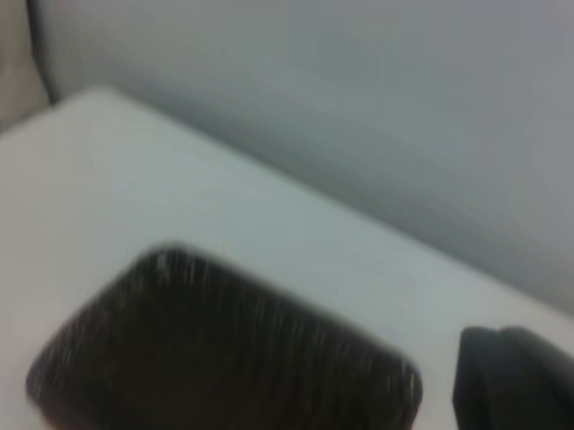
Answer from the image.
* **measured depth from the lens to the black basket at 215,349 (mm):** 612
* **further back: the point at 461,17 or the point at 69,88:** point at 69,88
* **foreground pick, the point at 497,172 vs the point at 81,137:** point at 497,172
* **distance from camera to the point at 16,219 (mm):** 766
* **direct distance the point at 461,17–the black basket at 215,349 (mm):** 462
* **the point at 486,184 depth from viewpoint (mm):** 731
